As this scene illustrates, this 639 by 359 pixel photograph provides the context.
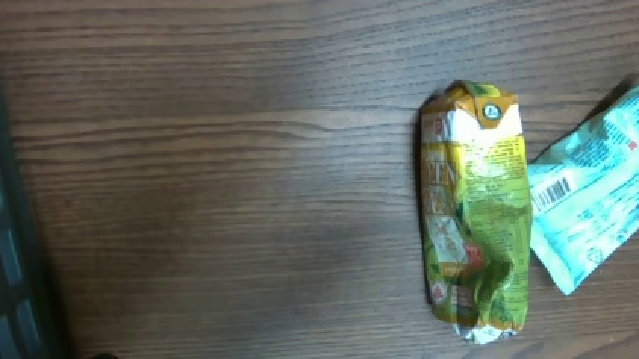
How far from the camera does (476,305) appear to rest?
0.848 ft

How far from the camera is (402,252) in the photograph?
0.996 feet

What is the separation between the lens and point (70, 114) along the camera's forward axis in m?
0.296

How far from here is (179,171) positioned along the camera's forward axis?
0.980 feet

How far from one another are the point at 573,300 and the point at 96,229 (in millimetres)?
303

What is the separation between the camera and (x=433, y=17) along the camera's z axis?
0.294 meters

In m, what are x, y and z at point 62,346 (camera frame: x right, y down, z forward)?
(-0.150, 0.099, 0.302)

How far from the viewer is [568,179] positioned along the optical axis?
0.279 metres

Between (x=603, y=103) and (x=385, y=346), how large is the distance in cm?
20.9

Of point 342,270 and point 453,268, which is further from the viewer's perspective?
point 342,270

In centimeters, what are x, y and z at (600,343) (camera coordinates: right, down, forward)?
(19.2, 11.2, 31.0)

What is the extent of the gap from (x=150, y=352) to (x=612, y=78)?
336 millimetres

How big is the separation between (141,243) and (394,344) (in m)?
0.167

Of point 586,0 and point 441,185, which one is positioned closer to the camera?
point 441,185

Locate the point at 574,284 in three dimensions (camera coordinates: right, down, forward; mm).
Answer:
(159, 65, 287)

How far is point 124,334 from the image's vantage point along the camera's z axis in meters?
0.305

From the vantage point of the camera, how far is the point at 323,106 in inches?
11.69

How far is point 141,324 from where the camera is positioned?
0.305 meters

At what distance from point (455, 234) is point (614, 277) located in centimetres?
13.5

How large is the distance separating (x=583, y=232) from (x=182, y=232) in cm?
24.2
